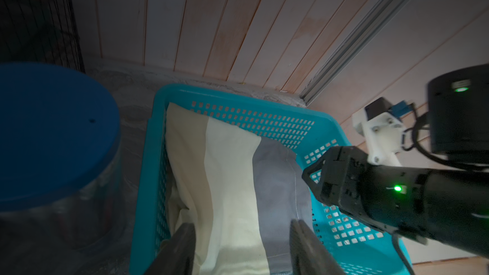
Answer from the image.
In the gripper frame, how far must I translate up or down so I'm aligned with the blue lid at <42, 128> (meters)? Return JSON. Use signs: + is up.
{"up_m": 0.045}
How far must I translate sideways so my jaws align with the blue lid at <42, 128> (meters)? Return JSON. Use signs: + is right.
{"right_m": -0.093}
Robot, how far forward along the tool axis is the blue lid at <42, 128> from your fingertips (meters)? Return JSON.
{"answer_m": 0.014}
